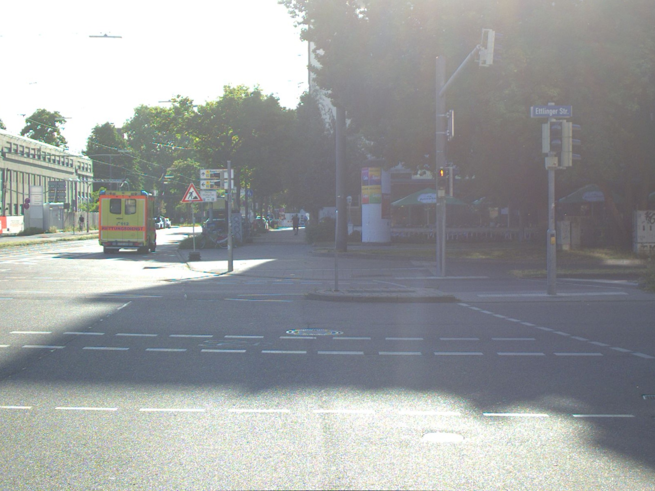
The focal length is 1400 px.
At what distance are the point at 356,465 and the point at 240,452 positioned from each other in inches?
34.2

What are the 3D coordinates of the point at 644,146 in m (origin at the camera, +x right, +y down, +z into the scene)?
(10.46, -3.24, 46.28)

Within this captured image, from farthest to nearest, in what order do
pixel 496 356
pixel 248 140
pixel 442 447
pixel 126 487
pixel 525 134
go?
pixel 248 140, pixel 525 134, pixel 496 356, pixel 442 447, pixel 126 487

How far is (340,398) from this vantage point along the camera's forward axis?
492 inches

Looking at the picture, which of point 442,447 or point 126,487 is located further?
point 442,447

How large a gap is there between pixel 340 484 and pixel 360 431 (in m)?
2.24

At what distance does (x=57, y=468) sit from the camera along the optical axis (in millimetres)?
8840

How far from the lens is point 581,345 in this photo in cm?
1755

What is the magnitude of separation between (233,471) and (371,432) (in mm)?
1936

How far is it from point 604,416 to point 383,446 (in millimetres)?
2537

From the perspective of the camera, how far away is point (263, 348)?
16.9m

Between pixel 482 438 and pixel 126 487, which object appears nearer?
pixel 126 487

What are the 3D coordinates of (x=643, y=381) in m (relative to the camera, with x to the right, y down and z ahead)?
(3.17, 1.36, 14.12)

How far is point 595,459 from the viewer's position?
31.4 feet

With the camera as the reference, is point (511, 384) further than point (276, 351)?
No

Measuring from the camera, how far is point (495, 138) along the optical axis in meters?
44.7

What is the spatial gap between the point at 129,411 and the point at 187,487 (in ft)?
10.4

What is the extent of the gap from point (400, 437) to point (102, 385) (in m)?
3.93

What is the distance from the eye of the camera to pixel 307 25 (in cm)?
5227

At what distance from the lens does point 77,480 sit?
835 centimetres

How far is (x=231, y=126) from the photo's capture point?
77.5m

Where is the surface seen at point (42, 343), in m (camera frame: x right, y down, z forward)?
(-3.45, 1.18, 16.95)

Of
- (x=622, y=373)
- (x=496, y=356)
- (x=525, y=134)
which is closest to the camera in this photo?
(x=622, y=373)
